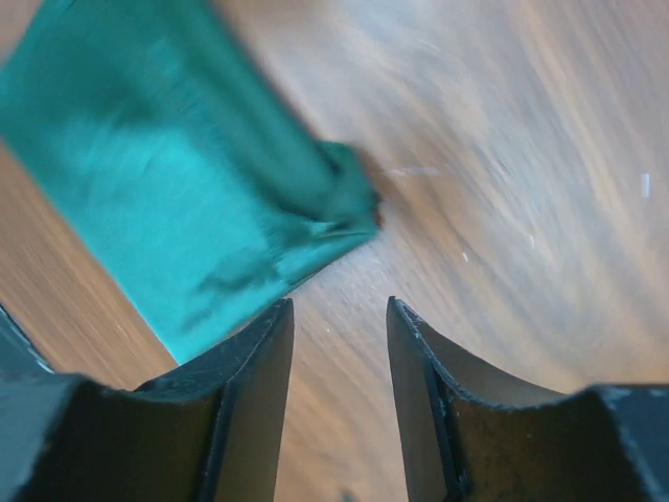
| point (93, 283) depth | 31.3 cm |
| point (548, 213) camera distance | 22.3 cm |
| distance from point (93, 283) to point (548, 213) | 32.0 cm |
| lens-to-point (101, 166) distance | 28.0 cm |
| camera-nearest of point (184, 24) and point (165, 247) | point (184, 24) |
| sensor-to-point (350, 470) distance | 30.1 cm |
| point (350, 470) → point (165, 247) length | 20.9 cm |
